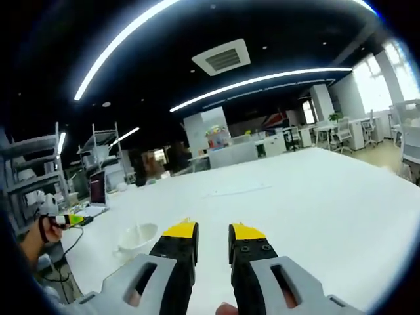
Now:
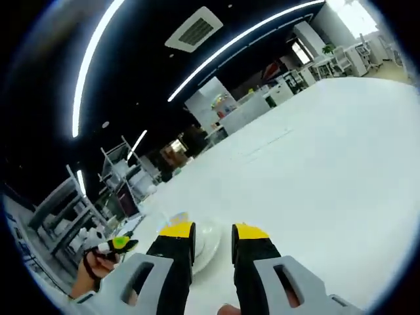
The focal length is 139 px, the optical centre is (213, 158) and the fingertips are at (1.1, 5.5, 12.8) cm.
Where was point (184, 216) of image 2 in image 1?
[153, 227]
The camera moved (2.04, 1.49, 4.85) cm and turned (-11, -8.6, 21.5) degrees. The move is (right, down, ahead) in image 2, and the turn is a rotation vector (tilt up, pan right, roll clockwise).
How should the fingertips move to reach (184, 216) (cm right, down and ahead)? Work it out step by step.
In image 1: (153, 227)
Lens distortion: too large to triangulate
Depth by eye ≈ 24.2 cm
Right of the camera ≈ -5.4 cm
Down from the camera ≈ 10.8 cm
Offset = (right, down, depth) − fingertips = (-5.4, 10.8, 24.2) − (1.1, 5.5, 12.8) = (-6.5, 5.3, 11.4) cm
Would the fingertips close on that exact spot? no
